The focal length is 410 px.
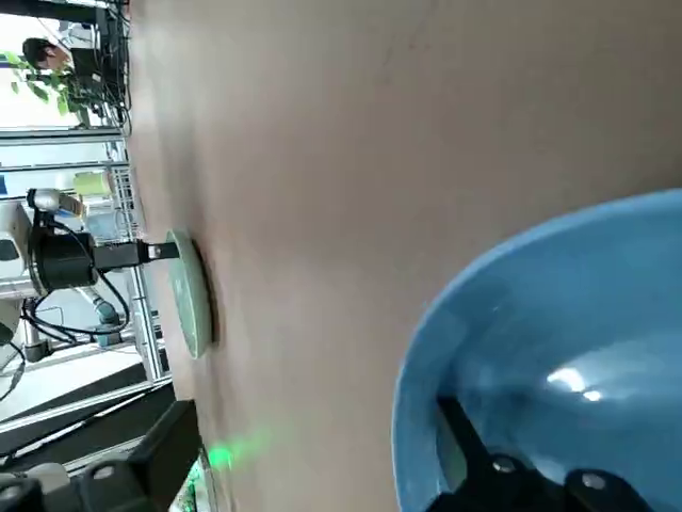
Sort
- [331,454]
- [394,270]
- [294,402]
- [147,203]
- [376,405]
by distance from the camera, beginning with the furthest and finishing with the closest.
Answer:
[147,203], [294,402], [331,454], [376,405], [394,270]

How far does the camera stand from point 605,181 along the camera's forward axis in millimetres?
96

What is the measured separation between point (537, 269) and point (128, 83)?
1.264 metres

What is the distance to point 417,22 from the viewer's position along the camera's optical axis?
0.139 m

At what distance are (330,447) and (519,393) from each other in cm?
18.0

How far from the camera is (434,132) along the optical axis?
14.2 cm

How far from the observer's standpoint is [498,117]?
118 mm

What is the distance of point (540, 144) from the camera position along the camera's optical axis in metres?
0.108

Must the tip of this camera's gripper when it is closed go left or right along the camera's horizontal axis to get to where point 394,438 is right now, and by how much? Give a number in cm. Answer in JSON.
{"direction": "right", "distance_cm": 2.6}

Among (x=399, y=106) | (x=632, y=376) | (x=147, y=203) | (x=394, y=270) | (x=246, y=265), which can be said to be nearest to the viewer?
(x=632, y=376)

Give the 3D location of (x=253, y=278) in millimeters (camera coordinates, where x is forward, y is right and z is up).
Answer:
(369, -80, -19)

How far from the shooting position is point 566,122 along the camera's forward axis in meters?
0.101

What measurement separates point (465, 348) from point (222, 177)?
1.089 feet

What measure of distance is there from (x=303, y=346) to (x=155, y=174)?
764 millimetres

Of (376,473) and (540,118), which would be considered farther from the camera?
(376,473)

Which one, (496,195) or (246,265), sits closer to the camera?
(496,195)

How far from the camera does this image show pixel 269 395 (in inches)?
15.26

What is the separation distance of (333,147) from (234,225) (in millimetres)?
213

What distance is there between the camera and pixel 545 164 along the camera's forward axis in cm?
10.8

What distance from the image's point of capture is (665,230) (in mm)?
81

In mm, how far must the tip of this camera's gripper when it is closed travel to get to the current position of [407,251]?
68

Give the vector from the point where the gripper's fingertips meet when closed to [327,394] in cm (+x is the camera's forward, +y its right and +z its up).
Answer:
(10.9, -0.1, -3.3)

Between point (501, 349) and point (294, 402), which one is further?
point (294, 402)

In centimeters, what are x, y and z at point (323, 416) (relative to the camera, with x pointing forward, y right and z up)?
(27.7, -1.3, -10.7)

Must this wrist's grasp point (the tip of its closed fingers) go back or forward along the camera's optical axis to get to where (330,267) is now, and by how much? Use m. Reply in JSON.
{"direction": "forward", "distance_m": 0.074}

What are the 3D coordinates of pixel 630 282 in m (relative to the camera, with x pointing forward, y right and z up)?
(0.092, 0.065, -0.005)

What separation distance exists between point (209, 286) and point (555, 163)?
20.53 inches
